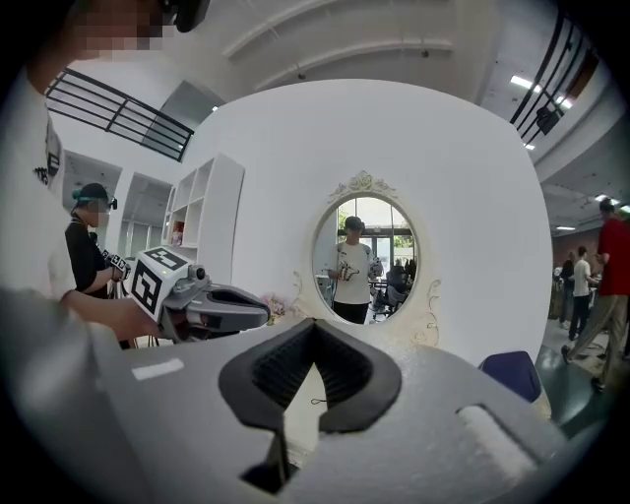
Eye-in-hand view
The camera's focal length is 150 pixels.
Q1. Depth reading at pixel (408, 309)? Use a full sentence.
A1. In camera coordinates, pixel (408, 309) has a depth of 48.4 cm.

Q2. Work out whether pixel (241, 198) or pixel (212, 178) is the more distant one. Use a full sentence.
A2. Between pixel (241, 198) and pixel (212, 178), the greater distance from the camera belongs to pixel (241, 198).

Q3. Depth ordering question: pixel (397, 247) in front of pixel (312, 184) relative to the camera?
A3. Yes

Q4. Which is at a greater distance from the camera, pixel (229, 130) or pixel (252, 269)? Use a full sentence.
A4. Between pixel (229, 130) and pixel (252, 269), the more distant from the lens is pixel (229, 130).

